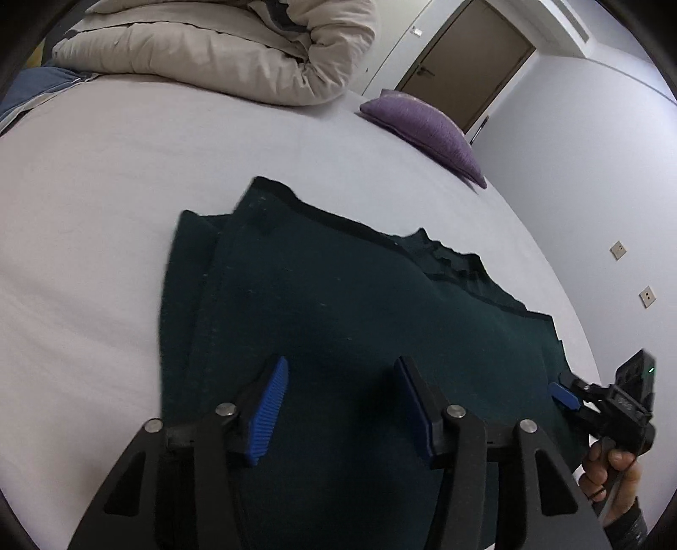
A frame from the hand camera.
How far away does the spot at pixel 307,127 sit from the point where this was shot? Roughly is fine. About 35 cm.
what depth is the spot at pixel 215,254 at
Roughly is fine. About 13 cm.
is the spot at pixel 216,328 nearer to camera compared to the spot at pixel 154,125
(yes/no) Yes.
